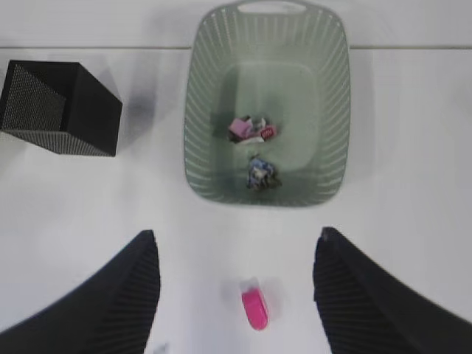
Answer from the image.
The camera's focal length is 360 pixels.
Along the gripper's pointing direction, the pink sharpener lies ahead of the fingertips by 166mm.
Centering the claw on the pink sharpener means moving it 24mm to the right and 204mm down.
Only counting the approach direction, the basket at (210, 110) is forward of the fingertip plane by 318mm.
The pen holder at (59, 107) lies to the gripper's left.
Along where the gripper points, the separation between its tips and the pen holder is 329mm.
